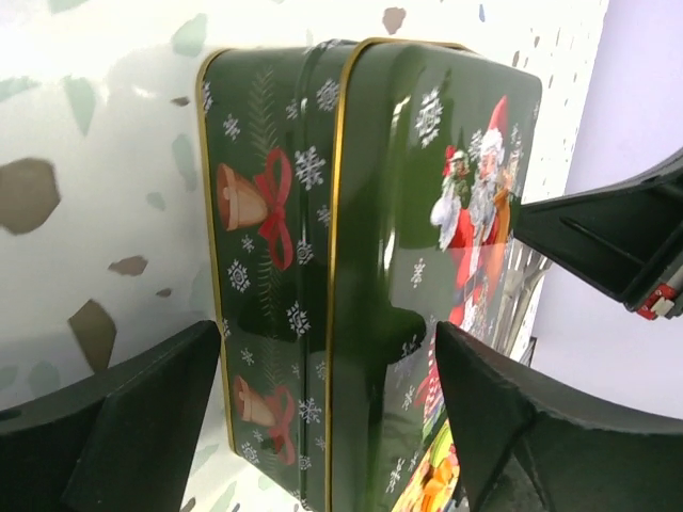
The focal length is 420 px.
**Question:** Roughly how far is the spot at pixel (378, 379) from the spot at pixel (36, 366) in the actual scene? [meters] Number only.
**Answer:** 0.093

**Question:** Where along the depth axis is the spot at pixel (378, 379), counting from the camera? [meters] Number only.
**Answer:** 0.120

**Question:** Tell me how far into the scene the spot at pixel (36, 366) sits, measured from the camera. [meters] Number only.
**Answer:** 0.111

